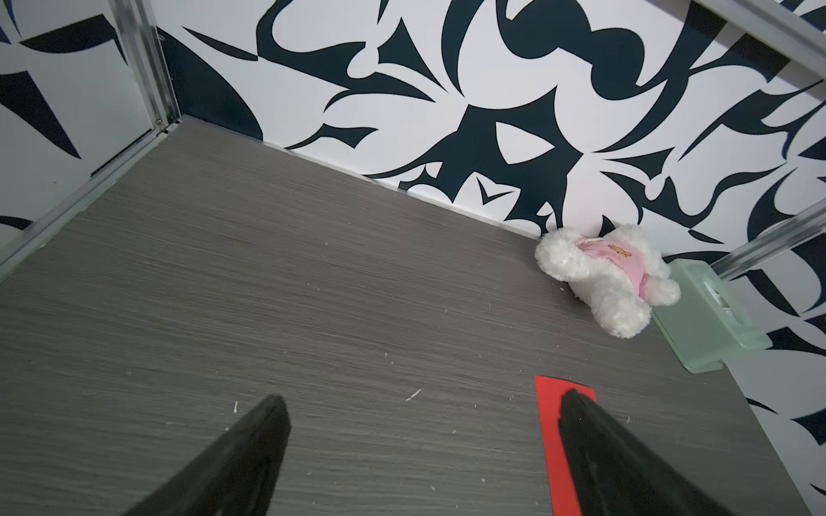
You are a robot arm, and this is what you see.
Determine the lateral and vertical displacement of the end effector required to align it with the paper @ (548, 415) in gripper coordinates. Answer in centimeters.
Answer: Right: 17.6 centimeters and down: 28.5 centimeters
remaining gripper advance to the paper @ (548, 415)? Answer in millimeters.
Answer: Roughly 196 millimeters
